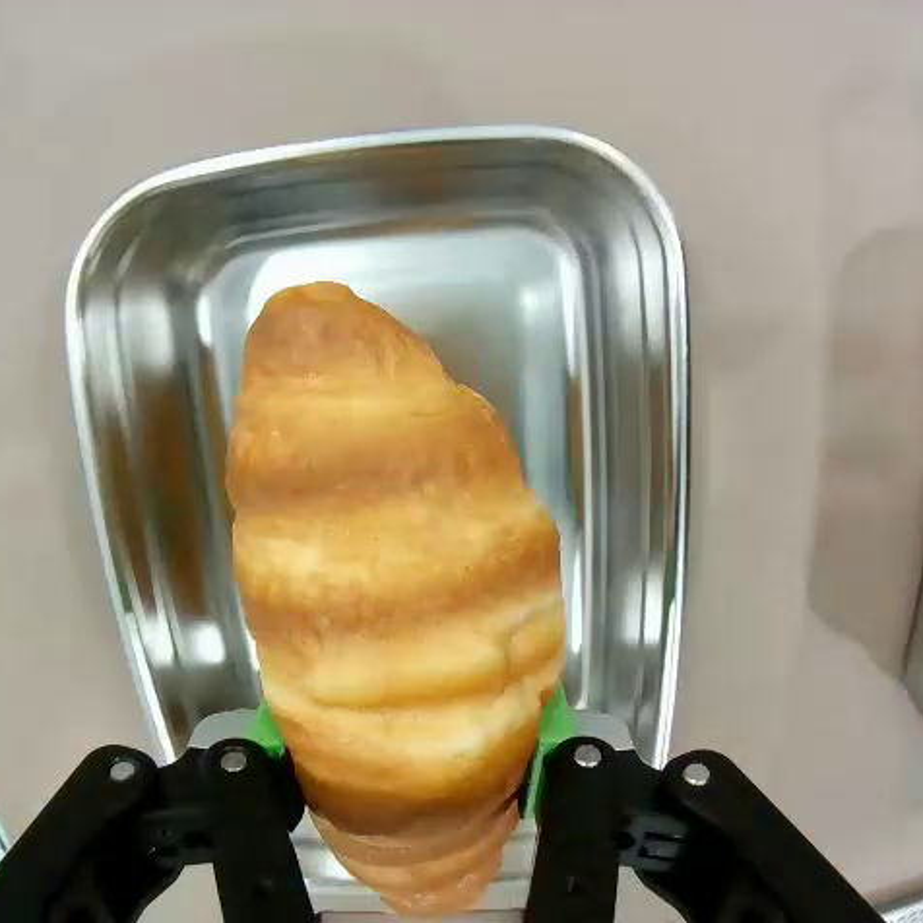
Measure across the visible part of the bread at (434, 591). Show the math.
True size ≈ 4.8 cm
Edges: (247, 610), (559, 580)
Size in the image = √((559 − 247)² + (610 − 580)²) = 313 px
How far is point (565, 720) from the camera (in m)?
0.11
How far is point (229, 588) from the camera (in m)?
0.20
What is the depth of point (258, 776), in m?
0.10
